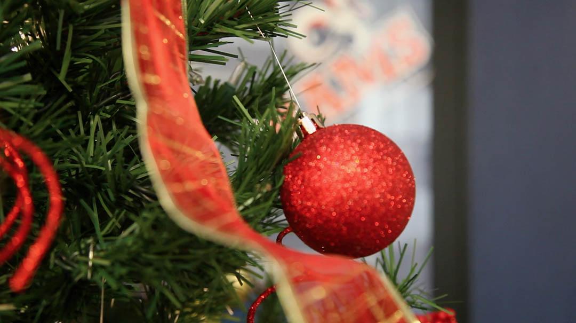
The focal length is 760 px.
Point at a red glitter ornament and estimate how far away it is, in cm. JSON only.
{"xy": [347, 190], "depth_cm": 33.6}
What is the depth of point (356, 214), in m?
0.335
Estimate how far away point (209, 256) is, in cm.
30.3
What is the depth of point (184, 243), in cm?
30.4
